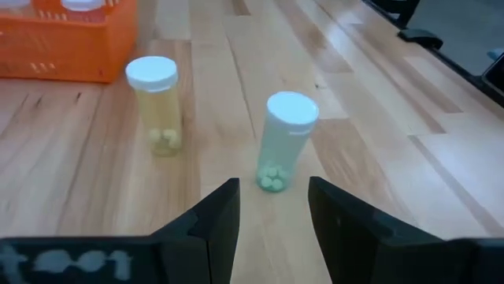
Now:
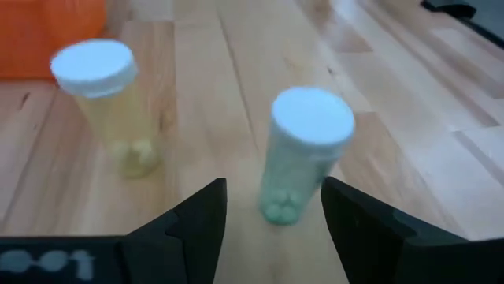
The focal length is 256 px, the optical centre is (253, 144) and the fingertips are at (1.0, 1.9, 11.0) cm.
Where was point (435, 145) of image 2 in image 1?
[393, 145]
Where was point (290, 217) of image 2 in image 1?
[278, 186]
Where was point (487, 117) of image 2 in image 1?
[438, 127]
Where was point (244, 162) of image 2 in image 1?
[246, 150]
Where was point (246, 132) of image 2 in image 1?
[249, 129]
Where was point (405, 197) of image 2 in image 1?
[366, 181]
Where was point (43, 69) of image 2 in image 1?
[96, 75]
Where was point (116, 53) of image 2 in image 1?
[166, 66]
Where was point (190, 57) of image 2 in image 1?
[204, 71]
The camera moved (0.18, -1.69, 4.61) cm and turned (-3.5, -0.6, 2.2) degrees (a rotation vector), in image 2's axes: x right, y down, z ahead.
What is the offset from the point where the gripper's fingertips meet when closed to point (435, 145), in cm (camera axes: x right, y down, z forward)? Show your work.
Same point in image 1: (393, 145)
Lens distortion: small
With the camera's turn undone = (393, 145) rotated by (3.5, 0.6, -2.2) degrees = (396, 124)
Shift in x = 396 - 435 = -39 px
Pixels from centre = 396 - 253 = 143 px
Depth = (focal length * move right - pixels from centre * move ahead) / shift = (256 * 0.18 - 143 * 4.61) / (-39) = (46.08 - 659.23) / (-39) = -613.15 / (-39) = 15.7 cm
Right of the camera = (x - centre x) * depth / focal length = (435 - 253) * 15.7 / 256 = 11.2 cm
Down from the camera = (y - centre y) * depth / focal length = (145 - 144) * 15.7 / 256 = 0.1 cm
Offset = (right, down, depth) - fingertips = (11.2, 0.1, 15.7) - (1.0, 1.9, 11.0) = (10.2, -1.8, 4.7) cm
Would closing now pinch that exact spot? no
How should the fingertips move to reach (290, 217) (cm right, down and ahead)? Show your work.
Same point in image 1: (278, 186)
Lens distortion: small
With the camera's turn undone = (278, 186) rotated by (3.5, 0.6, -2.2) degrees = (282, 169)
Shift in y = 169 - 217 = -48 px
Pixels from centre = 169 - 144 = 25 px
Depth = (focal length * move down - pixels from centre * move ahead) / shift = (256 * (-1.69) - 25 * 4.61) / (-48) = (-432.64 - 115.25) / (-48) = -547.89 / (-48) = 11.4 cm
Right of the camera = (x - centre x) * depth / focal length = (290 - 253) * 11.4 / 256 = 1.6 cm
Down from the camera = (y - centre y) * depth / focal length = (217 - 144) * 11.4 / 256 = 3.3 cm
Offset = (right, down, depth) - fingertips = (1.6, 3.3, 11.4) - (1.0, 1.9, 11.0) = (0.6, 1.4, 0.4) cm
Would closing now pinch that exact spot? maybe
